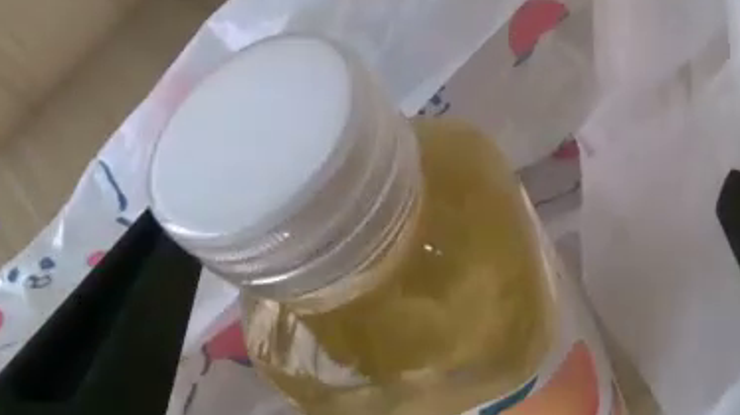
Operator: Please tell me the depth of the point at (378, 194) as seen from the camera. Tell me briefly.
Robot: It's roughly 99 millimetres from the lens.
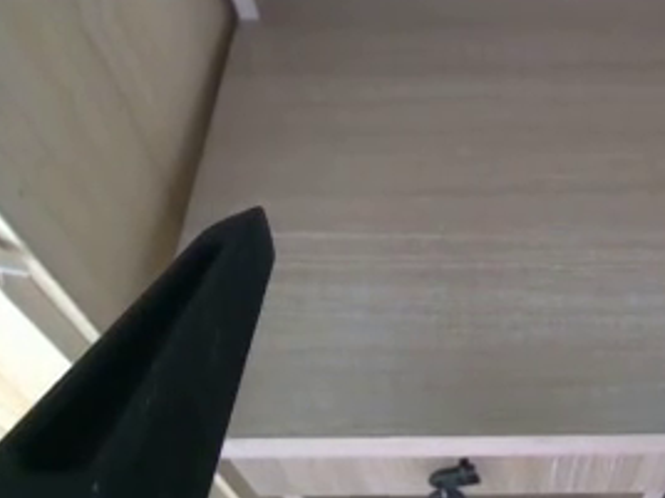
Operator: Please tell me the depth of the point at (323, 201) as seen from the camera. Tell me briefly.
Robot: It's roughly 518 millimetres from the lens.
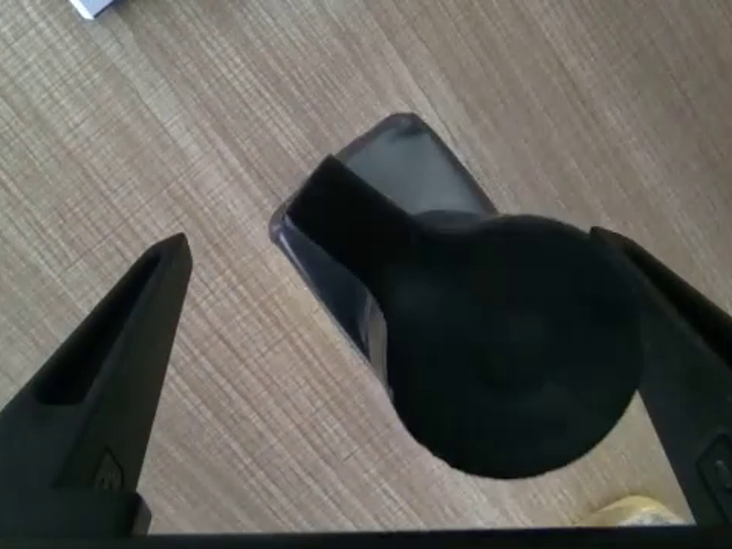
Operator: Please tell me the depth of the point at (138, 75) as seen from the camera. Tell me briefly.
Robot: It's roughly 157 millimetres from the lens.
